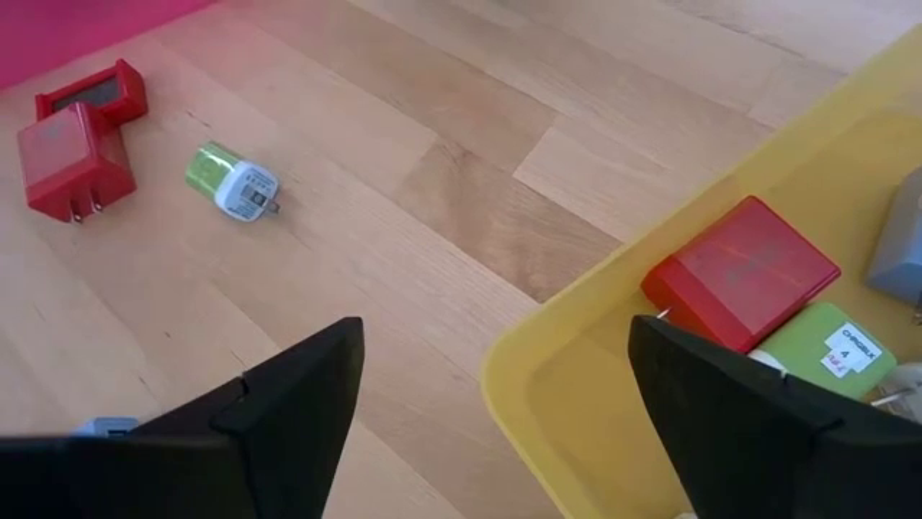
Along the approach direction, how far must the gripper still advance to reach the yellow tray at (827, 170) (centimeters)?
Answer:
Looks like 13 centimeters.
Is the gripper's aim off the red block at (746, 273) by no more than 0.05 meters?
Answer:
No
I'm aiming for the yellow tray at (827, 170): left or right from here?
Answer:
Right, judging by the image.
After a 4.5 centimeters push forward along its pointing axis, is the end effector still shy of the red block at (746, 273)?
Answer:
Yes
